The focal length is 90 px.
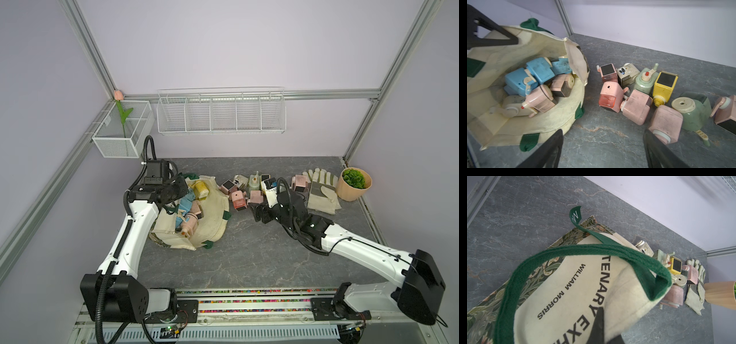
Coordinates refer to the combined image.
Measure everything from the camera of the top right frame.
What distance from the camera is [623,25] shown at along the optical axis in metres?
0.487

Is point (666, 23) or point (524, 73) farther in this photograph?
point (666, 23)

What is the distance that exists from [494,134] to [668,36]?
2.135 ft

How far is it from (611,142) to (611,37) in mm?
514

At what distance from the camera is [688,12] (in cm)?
32.4

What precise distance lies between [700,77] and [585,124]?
445mm

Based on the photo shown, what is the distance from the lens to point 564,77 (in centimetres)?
37.4

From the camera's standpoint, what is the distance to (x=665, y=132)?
208 millimetres

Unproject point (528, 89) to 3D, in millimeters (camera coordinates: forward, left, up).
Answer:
(295, 230, -21)

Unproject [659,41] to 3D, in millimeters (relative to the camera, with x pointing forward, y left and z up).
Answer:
(432, -266, 174)

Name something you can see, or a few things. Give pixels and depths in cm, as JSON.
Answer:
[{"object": "pink sharpener", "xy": [665, 120], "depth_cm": 21.7}]

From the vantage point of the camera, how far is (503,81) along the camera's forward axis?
317mm

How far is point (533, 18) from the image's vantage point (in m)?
0.202

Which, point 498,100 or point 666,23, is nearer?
point 498,100

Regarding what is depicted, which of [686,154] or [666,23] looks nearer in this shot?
[686,154]

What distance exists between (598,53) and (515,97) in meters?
0.398

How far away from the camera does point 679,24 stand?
35.7 centimetres

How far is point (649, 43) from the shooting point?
46.6 cm
